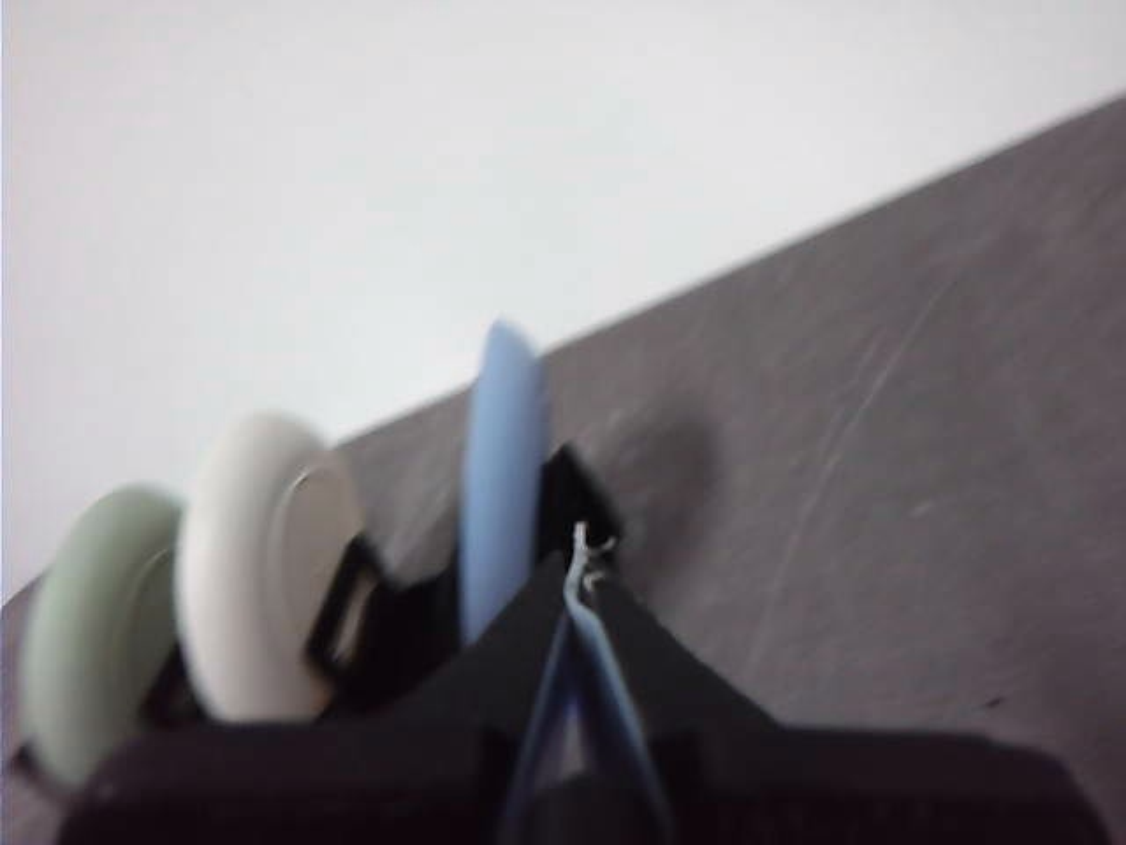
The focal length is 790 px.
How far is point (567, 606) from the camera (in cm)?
10.9
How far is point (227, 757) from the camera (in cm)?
5.4
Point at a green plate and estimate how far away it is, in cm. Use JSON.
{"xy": [97, 624], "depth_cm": 45.3}
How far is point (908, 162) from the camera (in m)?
0.706
